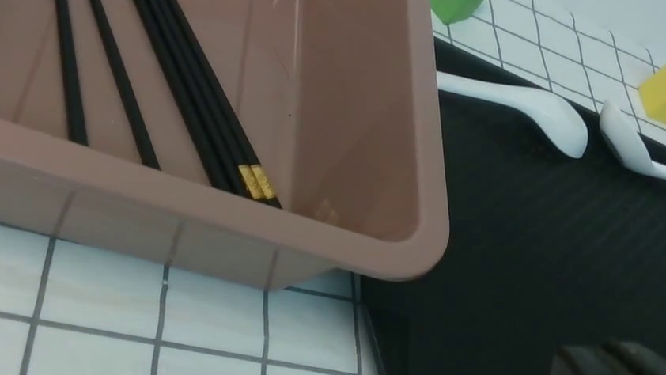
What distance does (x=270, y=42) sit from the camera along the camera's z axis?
16.69 inches

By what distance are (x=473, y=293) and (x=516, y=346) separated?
0.036 metres

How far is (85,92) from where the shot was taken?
337mm

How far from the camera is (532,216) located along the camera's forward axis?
454 millimetres

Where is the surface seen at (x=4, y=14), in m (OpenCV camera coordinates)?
(-0.154, -0.081, 0.339)

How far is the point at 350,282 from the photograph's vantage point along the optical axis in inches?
13.89

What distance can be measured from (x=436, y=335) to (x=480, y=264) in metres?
0.065

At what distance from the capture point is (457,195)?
42.6 centimetres

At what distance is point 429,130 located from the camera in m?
0.306

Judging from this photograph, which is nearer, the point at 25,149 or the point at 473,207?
the point at 25,149

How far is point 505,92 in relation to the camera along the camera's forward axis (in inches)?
18.95

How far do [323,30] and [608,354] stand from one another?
13.03 inches

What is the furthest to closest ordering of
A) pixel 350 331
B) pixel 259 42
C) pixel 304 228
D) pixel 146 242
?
pixel 259 42 > pixel 350 331 > pixel 146 242 > pixel 304 228

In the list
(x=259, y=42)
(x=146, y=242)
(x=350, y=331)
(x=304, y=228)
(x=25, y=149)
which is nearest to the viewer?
(x=25, y=149)

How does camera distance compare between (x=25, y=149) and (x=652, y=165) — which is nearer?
(x=25, y=149)

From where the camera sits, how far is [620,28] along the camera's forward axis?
68.3 cm

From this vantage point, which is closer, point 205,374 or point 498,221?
point 205,374

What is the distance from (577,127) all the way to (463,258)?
16.3cm

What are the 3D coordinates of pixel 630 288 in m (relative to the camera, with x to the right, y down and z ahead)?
(0.193, 0.066, 0.466)

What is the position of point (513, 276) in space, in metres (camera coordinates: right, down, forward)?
(0.104, 0.052, 0.413)

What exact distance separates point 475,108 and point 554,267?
4.70 inches

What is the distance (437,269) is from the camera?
1.259ft

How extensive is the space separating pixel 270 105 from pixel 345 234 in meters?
0.165
